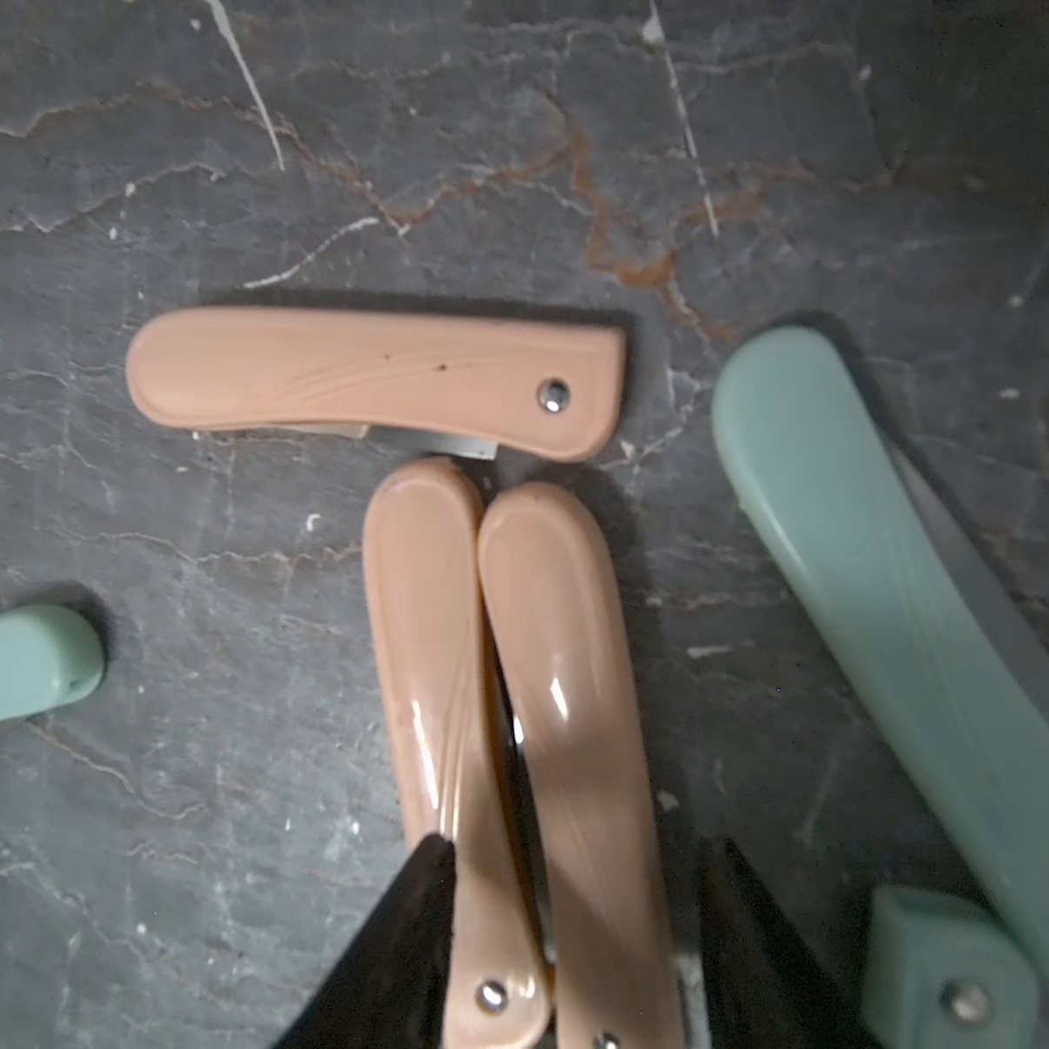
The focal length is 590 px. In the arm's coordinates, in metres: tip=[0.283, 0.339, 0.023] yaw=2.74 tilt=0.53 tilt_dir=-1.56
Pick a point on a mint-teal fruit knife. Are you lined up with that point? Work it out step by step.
Mint-teal fruit knife: pixel (22, 664)
Where the gripper would land: (591, 848)
Gap right in the picture ≈ -0.128 m
Gap up in the picture ≈ 0.022 m
Picture right, in the arm's axes = (cos(yaw), sin(yaw)) = (cos(2.74), sin(2.74)) = (-0.920, 0.391)
Picture up, in the arm's axes = (-sin(yaw), cos(yaw)) = (-0.391, -0.920)
Move = gap right × picture right + gap up × picture up = -0.128 × (-0.920, 0.391) + 0.022 × (-0.391, -0.920) = (0.109, -0.070) m
Goal = tip + move = (0.283, 0.339) + (0.109, -0.070) = (0.392, 0.269) m
Length of the move = √(0.109² + (-0.070)²) = 0.130 m
Lined up (within 0.02 m)? 0.130 ≥ 0.02, so no
